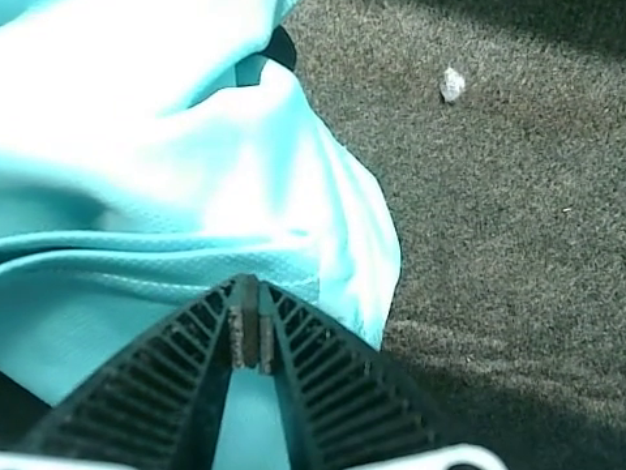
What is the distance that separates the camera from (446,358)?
0.191 m

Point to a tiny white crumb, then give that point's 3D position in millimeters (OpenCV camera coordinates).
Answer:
(453,82), at (43, -47, 184)

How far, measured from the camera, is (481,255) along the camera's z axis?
189 millimetres

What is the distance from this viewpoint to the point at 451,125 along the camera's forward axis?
0.185 m

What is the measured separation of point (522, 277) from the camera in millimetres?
189

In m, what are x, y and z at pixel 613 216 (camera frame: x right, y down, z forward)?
(0.091, -0.006, 0.188)

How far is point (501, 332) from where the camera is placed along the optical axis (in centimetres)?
19.1

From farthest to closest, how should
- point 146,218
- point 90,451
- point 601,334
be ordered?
point 601,334
point 146,218
point 90,451

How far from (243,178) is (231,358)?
52mm

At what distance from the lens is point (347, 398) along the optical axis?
0.097 meters

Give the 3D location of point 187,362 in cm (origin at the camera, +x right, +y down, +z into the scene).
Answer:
(-2.2, 2.2, 10.2)

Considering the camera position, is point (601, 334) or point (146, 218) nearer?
point (146, 218)

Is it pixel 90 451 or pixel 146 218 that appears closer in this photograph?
pixel 90 451

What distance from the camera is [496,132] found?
18.6cm

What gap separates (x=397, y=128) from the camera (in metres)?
0.185

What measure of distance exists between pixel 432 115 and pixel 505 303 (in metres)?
0.062

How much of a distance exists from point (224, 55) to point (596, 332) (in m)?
0.140

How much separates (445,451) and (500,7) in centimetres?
14.5
